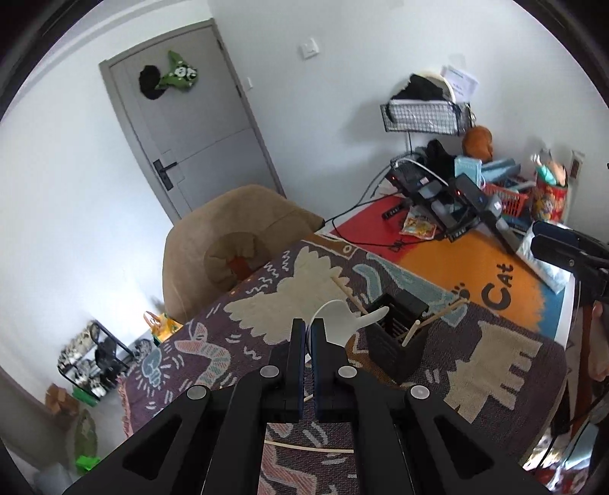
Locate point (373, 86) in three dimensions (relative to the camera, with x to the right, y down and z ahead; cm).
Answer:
(25.5, -67.4, 66.8)

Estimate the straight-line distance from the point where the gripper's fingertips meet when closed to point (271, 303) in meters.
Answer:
0.38

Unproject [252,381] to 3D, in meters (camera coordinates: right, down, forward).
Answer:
(-0.018, 0.040, 0.072)

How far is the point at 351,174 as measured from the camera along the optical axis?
111.5cm

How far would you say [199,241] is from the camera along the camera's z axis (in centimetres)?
67.6

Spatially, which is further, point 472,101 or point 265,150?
point 265,150

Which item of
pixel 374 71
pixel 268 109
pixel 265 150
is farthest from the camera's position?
pixel 265 150

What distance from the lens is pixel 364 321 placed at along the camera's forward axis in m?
0.19

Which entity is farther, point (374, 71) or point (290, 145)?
point (290, 145)

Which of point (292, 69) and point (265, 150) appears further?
point (265, 150)

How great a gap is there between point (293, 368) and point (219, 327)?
1.521 ft

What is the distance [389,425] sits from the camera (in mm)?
50

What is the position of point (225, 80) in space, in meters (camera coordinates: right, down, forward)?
(-0.579, -1.321, 1.218)

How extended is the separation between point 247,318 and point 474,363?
1.451ft

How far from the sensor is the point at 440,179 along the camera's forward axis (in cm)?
52.2

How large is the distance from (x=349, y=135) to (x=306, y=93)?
0.33 meters

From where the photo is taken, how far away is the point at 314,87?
882 mm

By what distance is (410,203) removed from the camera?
0.50 metres

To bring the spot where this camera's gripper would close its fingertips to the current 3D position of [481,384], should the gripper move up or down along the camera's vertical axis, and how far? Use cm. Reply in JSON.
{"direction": "down", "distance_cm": 13.8}

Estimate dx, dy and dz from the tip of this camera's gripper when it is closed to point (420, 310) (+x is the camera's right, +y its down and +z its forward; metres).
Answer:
(0.129, 0.017, 0.111)

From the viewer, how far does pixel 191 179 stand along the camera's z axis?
55.67 inches

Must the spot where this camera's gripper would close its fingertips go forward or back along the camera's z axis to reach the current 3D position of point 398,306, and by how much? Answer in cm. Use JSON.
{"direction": "forward", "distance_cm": 13.4}

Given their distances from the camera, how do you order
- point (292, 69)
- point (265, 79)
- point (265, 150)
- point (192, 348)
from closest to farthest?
point (192, 348)
point (292, 69)
point (265, 79)
point (265, 150)

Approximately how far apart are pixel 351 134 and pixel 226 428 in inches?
43.95

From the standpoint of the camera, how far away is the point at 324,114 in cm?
97.0

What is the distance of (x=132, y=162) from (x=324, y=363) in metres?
1.69

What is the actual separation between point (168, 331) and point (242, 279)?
961 mm
